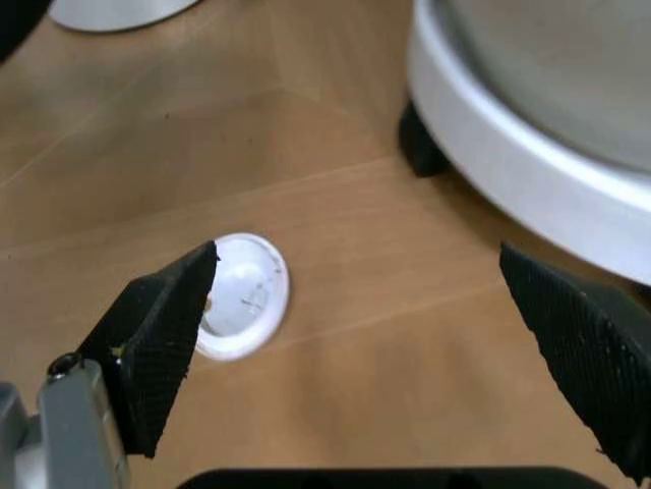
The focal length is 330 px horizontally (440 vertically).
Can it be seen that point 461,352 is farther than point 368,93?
No

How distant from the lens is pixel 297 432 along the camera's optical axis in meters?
0.232

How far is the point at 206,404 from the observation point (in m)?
0.246

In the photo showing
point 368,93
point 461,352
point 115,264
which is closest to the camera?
point 461,352

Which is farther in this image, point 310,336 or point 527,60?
point 310,336

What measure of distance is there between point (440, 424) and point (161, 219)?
291 mm

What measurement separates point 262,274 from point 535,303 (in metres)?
0.211

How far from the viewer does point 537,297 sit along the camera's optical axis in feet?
0.326

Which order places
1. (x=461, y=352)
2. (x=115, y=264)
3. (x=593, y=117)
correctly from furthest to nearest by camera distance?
(x=115, y=264), (x=461, y=352), (x=593, y=117)

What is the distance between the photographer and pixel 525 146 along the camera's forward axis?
8.49 inches

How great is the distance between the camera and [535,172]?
215mm

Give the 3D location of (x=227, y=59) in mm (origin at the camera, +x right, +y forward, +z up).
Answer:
(-133, 457, 197)

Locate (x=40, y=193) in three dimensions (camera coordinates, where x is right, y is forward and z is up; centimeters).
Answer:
(-31.8, 36.4, 4.5)

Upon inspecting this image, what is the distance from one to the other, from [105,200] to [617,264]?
0.449 metres

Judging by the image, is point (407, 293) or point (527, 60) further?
point (407, 293)

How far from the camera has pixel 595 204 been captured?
0.199 metres

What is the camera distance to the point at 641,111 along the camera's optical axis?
177mm

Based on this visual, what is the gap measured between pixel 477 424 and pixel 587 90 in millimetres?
172

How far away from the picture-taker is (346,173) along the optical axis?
34.1cm

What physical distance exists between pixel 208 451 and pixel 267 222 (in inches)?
6.19

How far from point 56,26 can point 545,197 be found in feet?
2.367

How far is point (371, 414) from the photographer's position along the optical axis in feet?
0.769

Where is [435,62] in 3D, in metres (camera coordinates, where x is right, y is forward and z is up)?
(0.093, 0.265, 0.113)
